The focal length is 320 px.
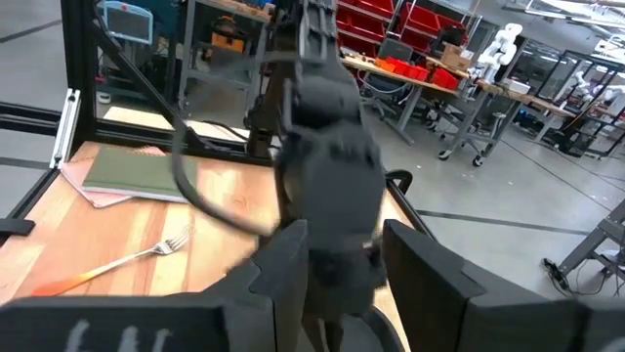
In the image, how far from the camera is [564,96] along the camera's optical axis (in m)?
4.66

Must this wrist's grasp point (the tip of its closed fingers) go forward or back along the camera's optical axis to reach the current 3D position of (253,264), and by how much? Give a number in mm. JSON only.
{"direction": "back", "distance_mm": 38}

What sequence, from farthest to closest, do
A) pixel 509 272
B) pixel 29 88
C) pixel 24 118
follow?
1. pixel 29 88
2. pixel 509 272
3. pixel 24 118

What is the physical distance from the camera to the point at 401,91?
3.95 metres

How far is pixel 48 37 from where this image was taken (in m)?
3.35

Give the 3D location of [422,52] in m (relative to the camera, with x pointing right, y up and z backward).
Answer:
(1.428, 1.636, -4.145)

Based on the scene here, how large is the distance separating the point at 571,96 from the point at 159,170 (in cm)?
596.9

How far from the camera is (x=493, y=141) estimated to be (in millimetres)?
3694

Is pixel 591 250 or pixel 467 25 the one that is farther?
pixel 467 25

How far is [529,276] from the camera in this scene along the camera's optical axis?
2168mm

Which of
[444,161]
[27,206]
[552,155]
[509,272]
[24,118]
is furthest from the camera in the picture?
[552,155]

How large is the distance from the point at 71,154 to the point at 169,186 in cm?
19.7

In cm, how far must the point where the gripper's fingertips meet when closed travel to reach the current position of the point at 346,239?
10.6

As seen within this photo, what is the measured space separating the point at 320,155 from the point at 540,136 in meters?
6.20

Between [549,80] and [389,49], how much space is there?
2.73 m

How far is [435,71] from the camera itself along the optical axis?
3434mm

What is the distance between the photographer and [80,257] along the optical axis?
1.373 feet

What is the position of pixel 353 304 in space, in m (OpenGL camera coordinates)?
(0.028, -0.092, -0.227)

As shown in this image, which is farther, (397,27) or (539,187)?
(397,27)

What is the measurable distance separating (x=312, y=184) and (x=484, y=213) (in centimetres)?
298.2

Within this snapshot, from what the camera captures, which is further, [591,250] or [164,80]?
[164,80]

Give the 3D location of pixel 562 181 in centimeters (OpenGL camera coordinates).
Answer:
(339.6, -6.8, -426.1)

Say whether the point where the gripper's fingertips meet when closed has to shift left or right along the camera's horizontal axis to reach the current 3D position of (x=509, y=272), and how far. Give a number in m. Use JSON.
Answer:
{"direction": "right", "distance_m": 1.316}

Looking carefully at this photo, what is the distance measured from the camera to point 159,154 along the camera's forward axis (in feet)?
2.16

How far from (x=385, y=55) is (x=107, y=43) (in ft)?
12.05

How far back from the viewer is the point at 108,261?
0.43 metres

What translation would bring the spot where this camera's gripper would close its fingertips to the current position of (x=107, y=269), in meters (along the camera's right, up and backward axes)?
(-0.285, -0.105, -0.306)
